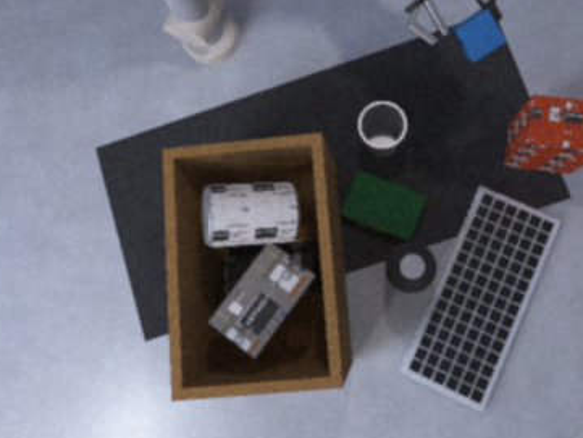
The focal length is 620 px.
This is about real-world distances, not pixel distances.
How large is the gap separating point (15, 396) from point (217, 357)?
0.343 meters

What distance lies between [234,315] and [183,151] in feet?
0.700

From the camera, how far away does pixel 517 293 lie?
0.898 m

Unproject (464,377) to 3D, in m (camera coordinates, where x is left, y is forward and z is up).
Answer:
(-0.249, 0.899, -0.227)

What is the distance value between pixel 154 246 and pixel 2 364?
29.4cm

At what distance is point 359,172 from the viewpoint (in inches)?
36.64

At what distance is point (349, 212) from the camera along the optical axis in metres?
0.927

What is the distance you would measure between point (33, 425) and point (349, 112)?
0.682m

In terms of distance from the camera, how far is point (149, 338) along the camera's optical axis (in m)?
0.991

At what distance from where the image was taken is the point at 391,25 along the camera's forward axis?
3.220ft

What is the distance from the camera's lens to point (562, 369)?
2.938 feet

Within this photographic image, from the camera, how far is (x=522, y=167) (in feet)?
3.018

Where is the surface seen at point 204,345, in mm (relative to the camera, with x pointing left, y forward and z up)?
(114, 852, -166)

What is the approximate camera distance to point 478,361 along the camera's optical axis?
89.8 cm
